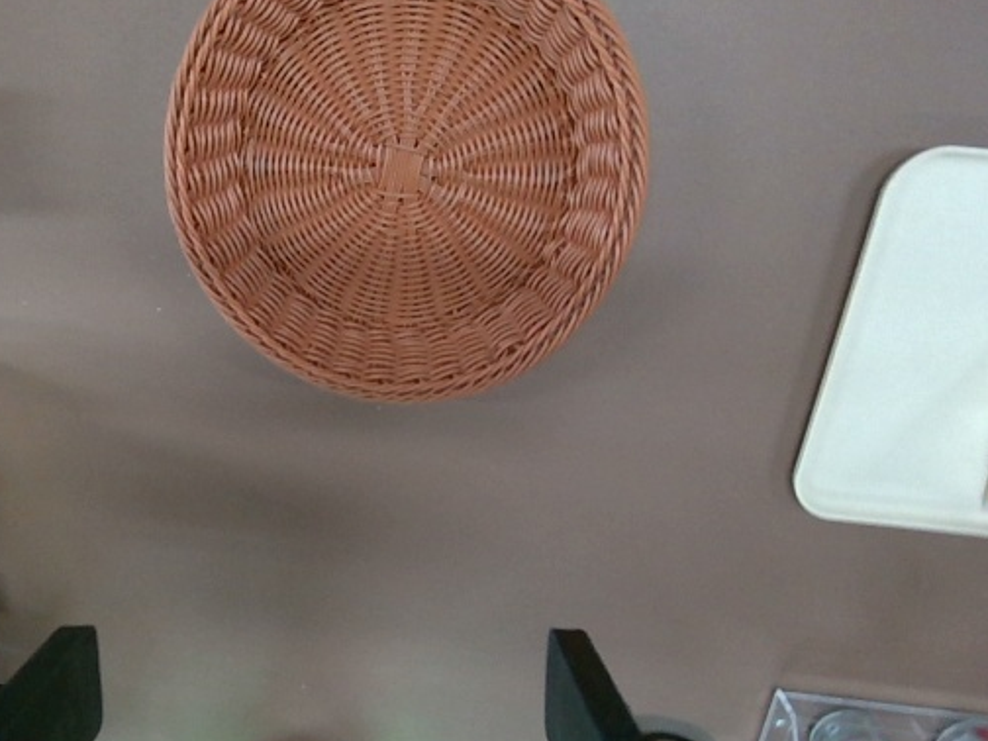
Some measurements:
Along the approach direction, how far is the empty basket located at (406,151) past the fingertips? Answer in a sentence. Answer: In the pointing direction, the distance still to close between the jaws and the empty basket located at (406,151) is 14.5 inches.
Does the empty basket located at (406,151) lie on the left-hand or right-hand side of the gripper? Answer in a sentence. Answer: In this image, the empty basket located at (406,151) sits on the gripper's right.
